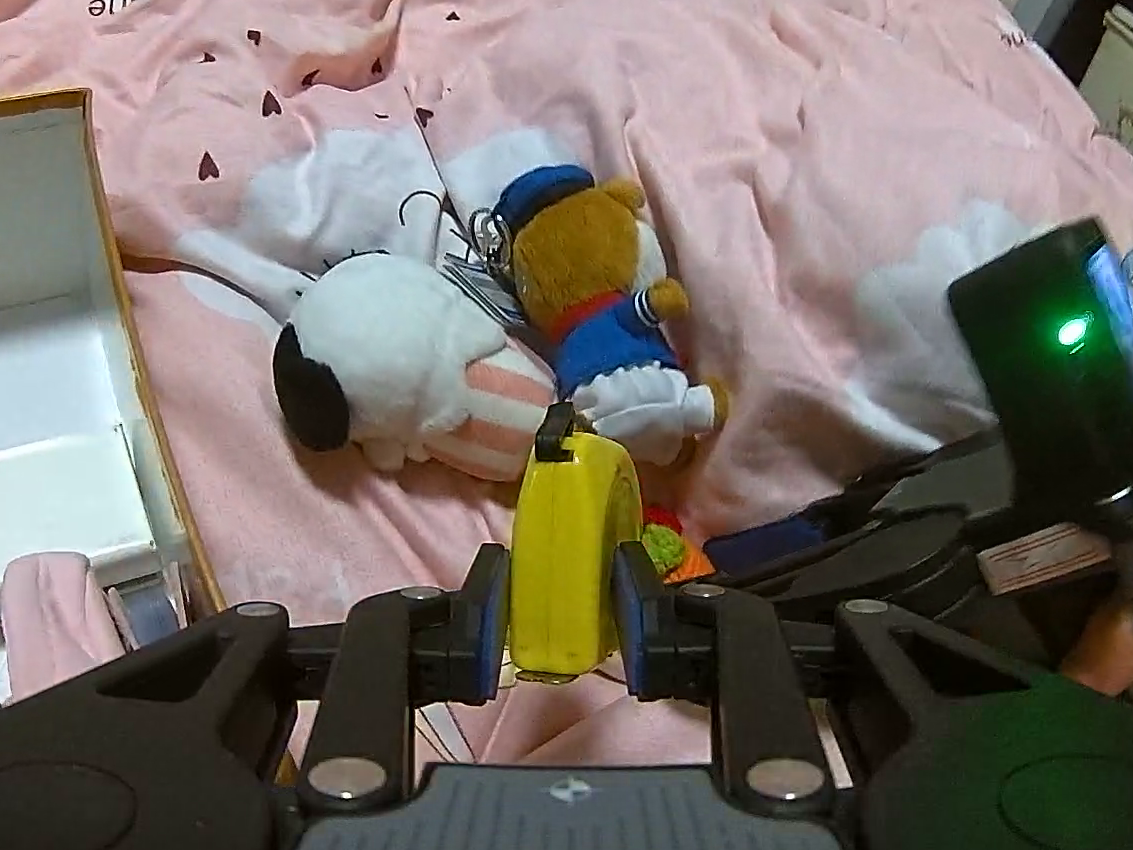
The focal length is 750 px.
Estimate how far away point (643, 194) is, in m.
0.308
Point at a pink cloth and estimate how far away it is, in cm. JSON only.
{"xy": [57, 615], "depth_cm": 15.7}
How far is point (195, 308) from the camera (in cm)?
29.6
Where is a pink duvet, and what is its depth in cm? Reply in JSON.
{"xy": [667, 45], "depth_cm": 36.3}
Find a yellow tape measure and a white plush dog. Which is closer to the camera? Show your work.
Yellow tape measure: at (567, 545), depth ≈ 14.9 cm
White plush dog: at (397, 365), depth ≈ 26.1 cm
Depths: 14.9 < 26.1
Answer: yellow tape measure
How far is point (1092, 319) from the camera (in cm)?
13.4
